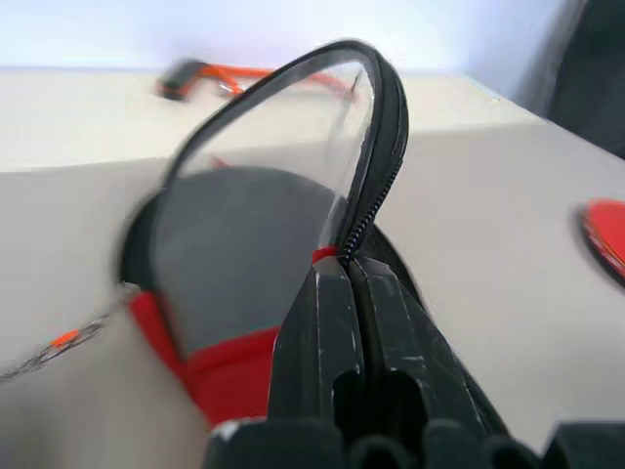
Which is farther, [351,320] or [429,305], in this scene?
[429,305]

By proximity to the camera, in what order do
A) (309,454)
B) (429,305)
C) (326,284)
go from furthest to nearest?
(429,305)
(326,284)
(309,454)

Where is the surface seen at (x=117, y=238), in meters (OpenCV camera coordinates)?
(-0.124, 0.002, 0.241)

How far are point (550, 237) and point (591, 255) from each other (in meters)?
0.036

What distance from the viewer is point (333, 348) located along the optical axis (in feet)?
0.201

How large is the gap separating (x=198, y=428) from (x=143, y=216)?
0.485ft

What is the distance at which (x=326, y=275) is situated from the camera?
0.077 m

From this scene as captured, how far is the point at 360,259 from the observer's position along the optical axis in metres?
0.089

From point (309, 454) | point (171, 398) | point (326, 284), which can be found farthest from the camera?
point (171, 398)

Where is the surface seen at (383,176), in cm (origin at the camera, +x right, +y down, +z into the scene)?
(1.7, -1.5, 9.6)

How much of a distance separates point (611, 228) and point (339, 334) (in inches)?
16.13

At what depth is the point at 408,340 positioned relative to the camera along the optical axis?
6.3 centimetres

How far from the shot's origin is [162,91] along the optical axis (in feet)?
1.321

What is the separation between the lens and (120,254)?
0.761ft

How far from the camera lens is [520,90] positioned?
0.787 meters

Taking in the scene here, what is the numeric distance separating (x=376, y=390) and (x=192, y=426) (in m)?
0.137

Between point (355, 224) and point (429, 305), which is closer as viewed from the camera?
point (355, 224)

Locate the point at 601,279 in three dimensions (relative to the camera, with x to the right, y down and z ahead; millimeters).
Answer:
(235, 36, 310)

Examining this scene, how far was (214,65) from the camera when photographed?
0.462m

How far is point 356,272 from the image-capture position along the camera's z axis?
0.268ft

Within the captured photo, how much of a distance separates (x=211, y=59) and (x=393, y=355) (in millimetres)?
483

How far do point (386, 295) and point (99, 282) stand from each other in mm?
196

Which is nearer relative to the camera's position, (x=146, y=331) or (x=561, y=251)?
(x=146, y=331)
